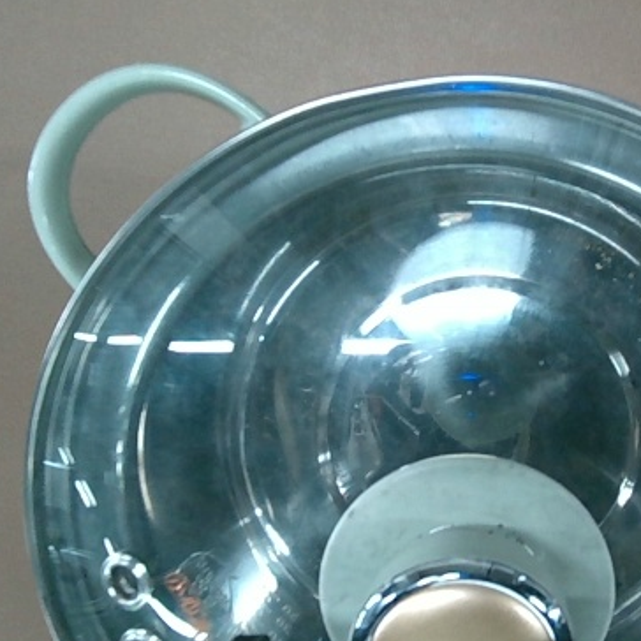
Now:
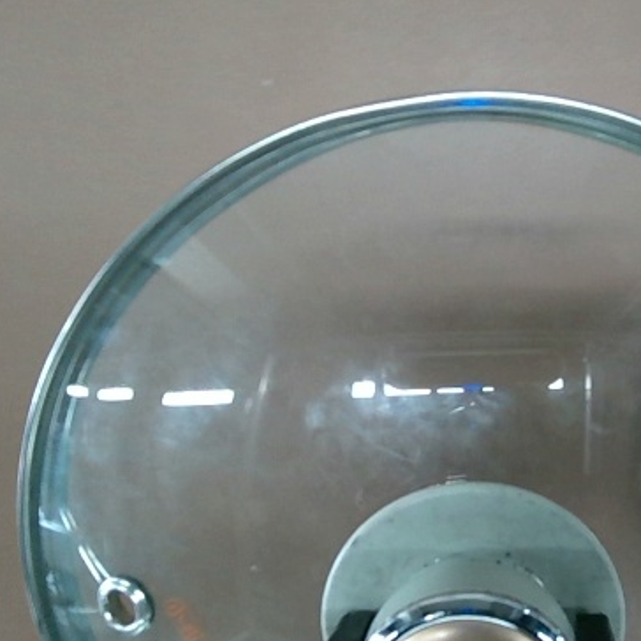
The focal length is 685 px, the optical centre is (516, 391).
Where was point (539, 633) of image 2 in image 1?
moved
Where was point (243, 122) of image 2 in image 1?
out of view
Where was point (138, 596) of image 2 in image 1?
moved
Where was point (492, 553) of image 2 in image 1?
moved
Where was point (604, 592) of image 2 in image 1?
moved
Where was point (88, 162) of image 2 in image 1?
out of view
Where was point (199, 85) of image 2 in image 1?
out of view
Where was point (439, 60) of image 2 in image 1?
out of view
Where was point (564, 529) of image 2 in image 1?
moved
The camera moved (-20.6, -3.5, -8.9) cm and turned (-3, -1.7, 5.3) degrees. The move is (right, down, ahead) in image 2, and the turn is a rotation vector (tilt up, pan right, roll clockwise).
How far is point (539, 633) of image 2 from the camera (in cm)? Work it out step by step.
Same point in image 1: it moved, so can't triangulate
Depth ~ 12.9 cm
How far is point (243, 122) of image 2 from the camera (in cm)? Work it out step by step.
Same point in image 1: out of view, so can't triangulate
Depth ~ 35.2 cm
